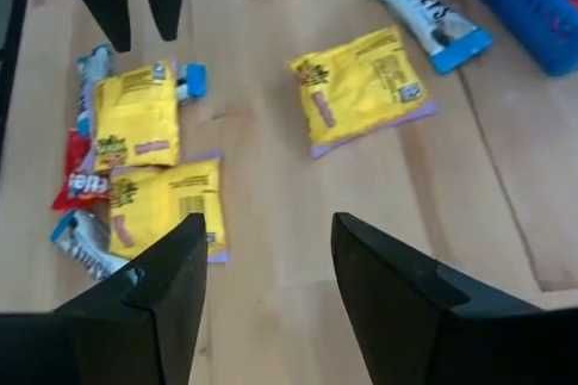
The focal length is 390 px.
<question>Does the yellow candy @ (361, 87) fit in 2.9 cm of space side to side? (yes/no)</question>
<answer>No.</answer>
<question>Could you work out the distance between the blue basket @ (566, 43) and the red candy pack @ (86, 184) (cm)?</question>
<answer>29.2 cm.</answer>
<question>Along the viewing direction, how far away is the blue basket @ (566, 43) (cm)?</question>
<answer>19.2 cm.</answer>
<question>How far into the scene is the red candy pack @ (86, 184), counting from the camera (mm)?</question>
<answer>272 mm.</answer>
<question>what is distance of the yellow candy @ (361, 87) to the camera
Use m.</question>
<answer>0.236 m.</answer>
